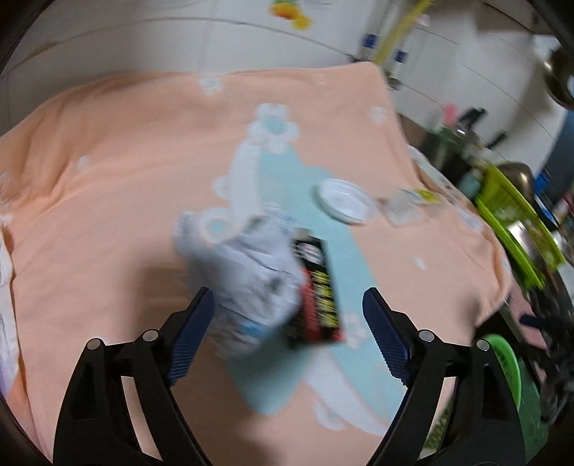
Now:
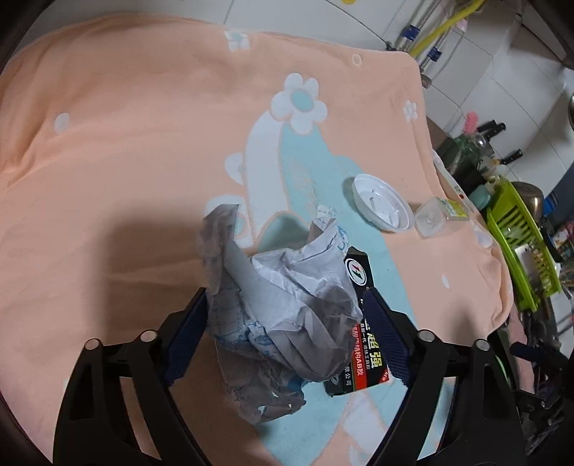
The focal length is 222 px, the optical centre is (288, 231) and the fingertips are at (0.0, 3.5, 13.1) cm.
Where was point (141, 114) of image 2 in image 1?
[143, 152]
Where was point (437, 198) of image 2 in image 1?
[401, 190]
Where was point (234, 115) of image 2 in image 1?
[218, 146]
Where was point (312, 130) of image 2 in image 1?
[287, 148]
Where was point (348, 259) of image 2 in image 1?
[303, 243]
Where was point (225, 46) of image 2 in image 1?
[201, 92]
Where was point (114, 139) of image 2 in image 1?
[124, 173]
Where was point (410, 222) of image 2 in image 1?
[378, 214]
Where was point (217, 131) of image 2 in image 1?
[205, 160]
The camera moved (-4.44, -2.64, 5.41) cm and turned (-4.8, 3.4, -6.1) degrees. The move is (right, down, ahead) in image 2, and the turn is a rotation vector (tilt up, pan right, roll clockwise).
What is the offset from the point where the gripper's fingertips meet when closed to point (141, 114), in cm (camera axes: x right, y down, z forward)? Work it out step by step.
Match in image 1: (143, 152)
Lens distortion: too large to triangulate
Depth by eye ≈ 17.2 cm
Right of the camera ≈ -15.7 cm
Down from the camera ≈ -12.5 cm
From the fingertips = (right, down, depth) − fingertips = (-15.7, -12.5, 17.2) − (0.0, 3.5, 13.1) = (-15.7, -16.0, 4.1) cm
Would closing now pinch that exact spot? no
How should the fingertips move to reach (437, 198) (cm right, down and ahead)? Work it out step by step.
Match in image 1: (401, 190)
Lens distortion: too large to triangulate
Depth by eye ≈ 25.6 cm
Right of the camera ≈ 20.7 cm
Down from the camera ≈ -4.7 cm
From the fingertips = (right, down, depth) − fingertips = (20.7, -4.7, 25.6) − (0.0, 3.5, 13.1) = (20.7, -8.2, 12.5) cm
Would closing now pinch that exact spot? no
